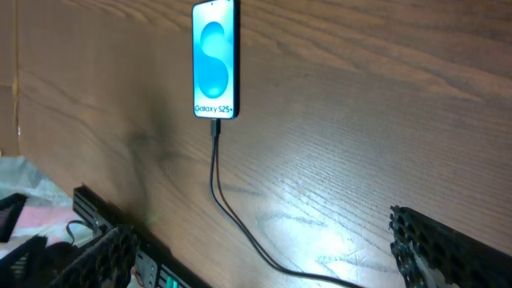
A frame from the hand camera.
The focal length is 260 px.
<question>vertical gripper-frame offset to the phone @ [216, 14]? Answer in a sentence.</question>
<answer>It's 0.083m up.</answer>
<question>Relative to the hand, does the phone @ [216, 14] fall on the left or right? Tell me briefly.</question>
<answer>The phone @ [216, 14]? left.</answer>
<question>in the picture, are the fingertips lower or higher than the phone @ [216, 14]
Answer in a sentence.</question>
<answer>The fingertips are lower in the picture.</answer>
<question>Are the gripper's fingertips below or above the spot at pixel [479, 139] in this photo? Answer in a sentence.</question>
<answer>In the photo, the gripper's fingertips are below the spot at pixel [479, 139].</answer>
